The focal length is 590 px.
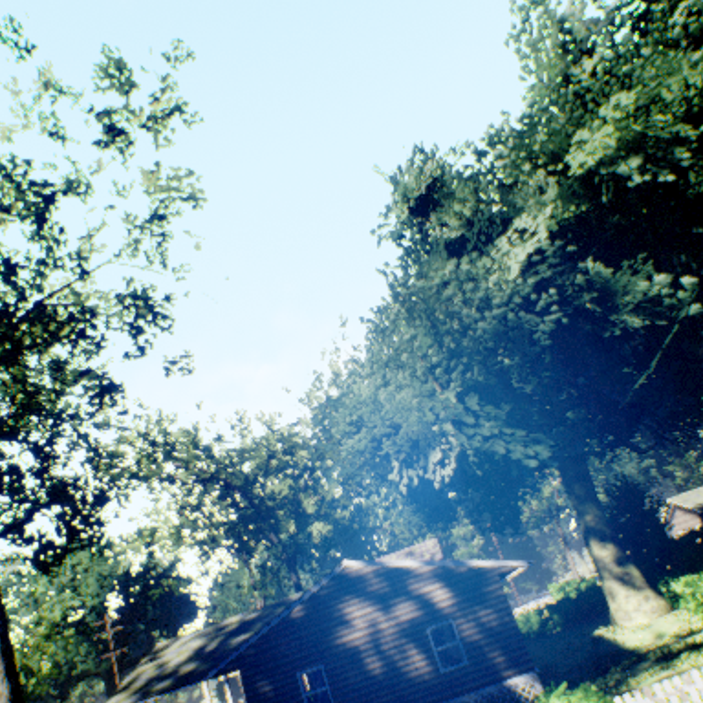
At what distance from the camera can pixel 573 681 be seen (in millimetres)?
19935

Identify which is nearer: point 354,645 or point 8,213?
point 8,213

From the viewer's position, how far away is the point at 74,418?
25210mm

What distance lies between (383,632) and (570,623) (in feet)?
91.4

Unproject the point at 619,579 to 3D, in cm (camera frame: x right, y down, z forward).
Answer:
(1305, 1110, 2672)

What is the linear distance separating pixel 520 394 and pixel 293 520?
20944mm

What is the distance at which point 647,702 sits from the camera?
10188mm

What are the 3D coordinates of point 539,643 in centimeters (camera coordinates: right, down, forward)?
(1222, 1897, 3537)

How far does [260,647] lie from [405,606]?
5.63 metres

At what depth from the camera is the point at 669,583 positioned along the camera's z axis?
2579cm

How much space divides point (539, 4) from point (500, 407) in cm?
1641

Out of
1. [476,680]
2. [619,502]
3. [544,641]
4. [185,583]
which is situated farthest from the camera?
[185,583]

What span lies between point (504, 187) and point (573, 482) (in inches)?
606

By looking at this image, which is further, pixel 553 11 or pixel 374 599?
pixel 553 11

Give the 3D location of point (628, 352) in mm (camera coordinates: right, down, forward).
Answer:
(10272, 139, 21403)

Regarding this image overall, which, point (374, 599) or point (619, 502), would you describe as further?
point (619, 502)

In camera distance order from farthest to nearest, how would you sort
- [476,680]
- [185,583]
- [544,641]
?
[185,583] → [544,641] → [476,680]

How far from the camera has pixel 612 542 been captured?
27.5 m

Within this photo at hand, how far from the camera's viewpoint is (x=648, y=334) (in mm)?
22724

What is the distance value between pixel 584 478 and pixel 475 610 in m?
12.4

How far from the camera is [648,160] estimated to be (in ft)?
76.4

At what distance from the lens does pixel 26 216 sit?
15944 mm

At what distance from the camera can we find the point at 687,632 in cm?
2151
